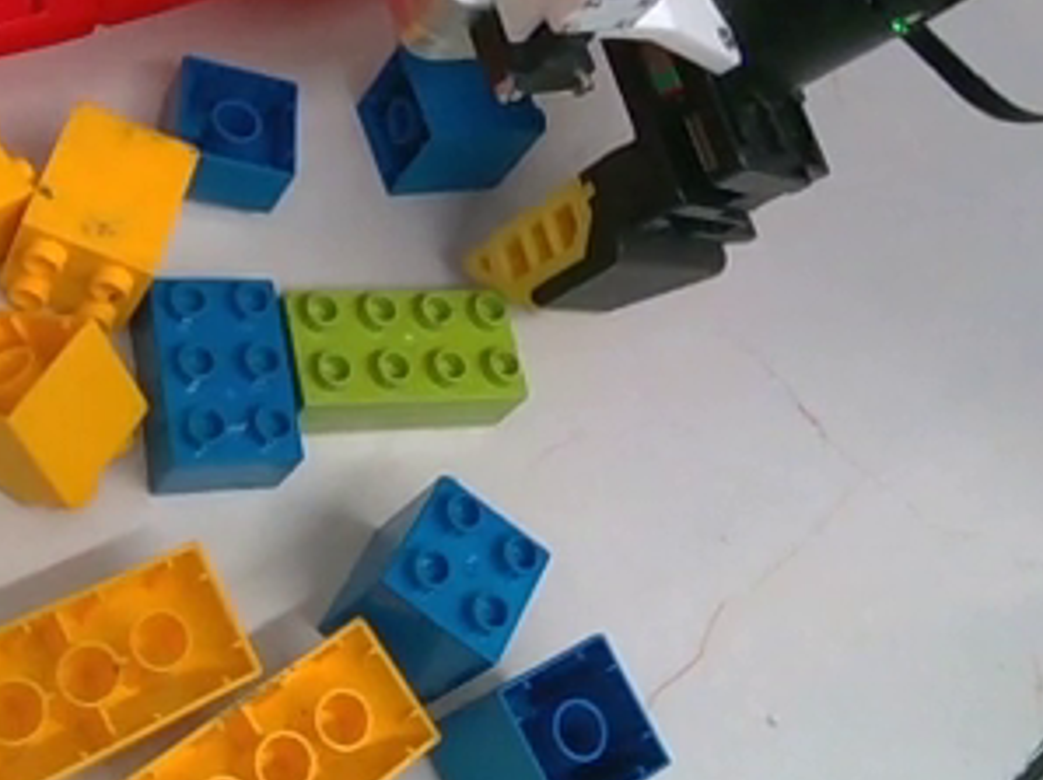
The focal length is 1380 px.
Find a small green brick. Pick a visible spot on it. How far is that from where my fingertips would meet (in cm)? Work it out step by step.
Where the fingertips would meet: at (514, 744), depth ~ 9.4 cm
Small green brick: at (386, 358), depth ~ 34.4 cm
Forward = object depth - fingertip depth = 34.4 - 9.4 = 25.0 cm
Right of the fingertips ~ -2.8 cm
Down from the fingertips ~ -0.3 cm
Distance = sqrt(forward**2 + right**2 + down**2) = sqrt(25.0**2 + (-2.8)**2 + (-0.3)**2) = 25.2 cm
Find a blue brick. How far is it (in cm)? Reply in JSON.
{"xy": [547, 750], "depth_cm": 29.3}
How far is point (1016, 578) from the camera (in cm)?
43.6
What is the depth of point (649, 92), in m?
0.325
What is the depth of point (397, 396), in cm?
34.0
